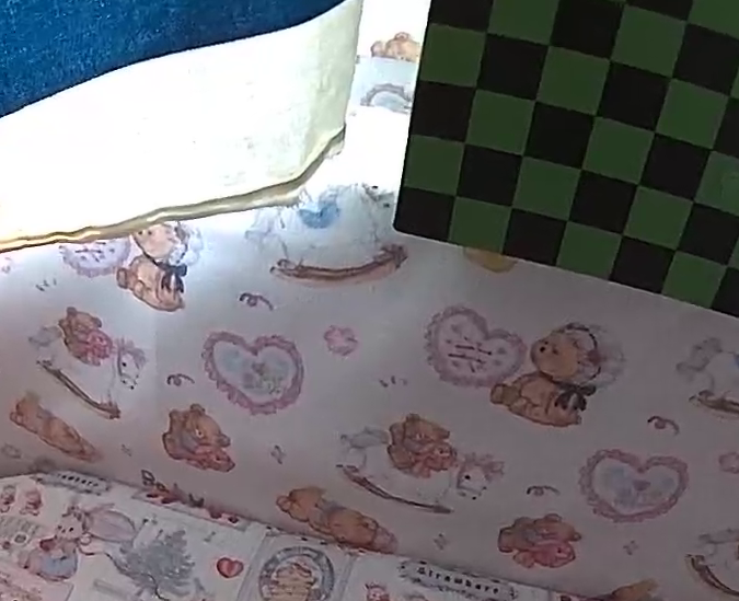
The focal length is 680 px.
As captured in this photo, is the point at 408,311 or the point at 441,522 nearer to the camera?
the point at 408,311

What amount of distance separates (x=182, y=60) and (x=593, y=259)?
0.105 m

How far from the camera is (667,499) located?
0.202 meters

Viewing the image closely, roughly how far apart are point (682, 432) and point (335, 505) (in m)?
0.126

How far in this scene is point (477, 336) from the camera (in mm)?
193

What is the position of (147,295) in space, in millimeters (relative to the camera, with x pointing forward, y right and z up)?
(221, -76, 5)

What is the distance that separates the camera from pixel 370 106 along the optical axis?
264 mm

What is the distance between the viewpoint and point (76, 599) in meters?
0.213

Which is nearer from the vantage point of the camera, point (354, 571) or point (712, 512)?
point (712, 512)

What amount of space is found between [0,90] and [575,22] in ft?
0.416

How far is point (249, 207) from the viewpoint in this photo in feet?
0.546

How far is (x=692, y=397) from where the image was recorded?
0.184 m

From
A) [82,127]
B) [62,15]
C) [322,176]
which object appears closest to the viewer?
[62,15]

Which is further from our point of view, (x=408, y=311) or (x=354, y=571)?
(x=354, y=571)

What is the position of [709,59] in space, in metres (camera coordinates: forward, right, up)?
(0.123, 0.067, 0.055)

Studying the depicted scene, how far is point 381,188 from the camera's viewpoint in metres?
0.190

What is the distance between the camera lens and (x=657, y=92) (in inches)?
5.13

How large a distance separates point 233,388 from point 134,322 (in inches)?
1.71

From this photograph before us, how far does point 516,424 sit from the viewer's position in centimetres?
20.5

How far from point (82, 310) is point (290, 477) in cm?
9.9

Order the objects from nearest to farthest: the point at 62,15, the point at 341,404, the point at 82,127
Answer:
the point at 62,15 → the point at 82,127 → the point at 341,404

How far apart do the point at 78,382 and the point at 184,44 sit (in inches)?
6.23

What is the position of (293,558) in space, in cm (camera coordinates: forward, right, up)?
(24.0, -3.1, -9.5)
